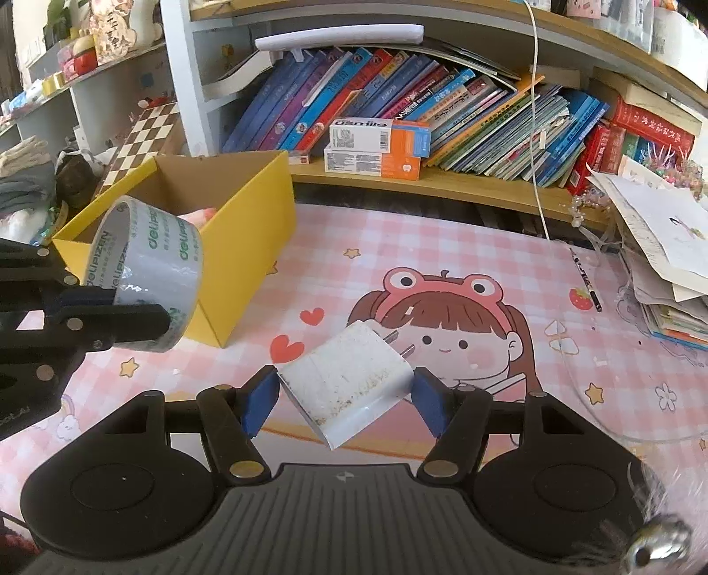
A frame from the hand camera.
The estimated depth of the surface at 577,451 from the camera is 52 mm.
The estimated depth of the surface at 532,348 from the camera is 299 mm.
The estimated depth of the surface at 135,82 from the camera is 632 mm.
The estimated depth of the surface at 516,377 from the camera is 278 mm.
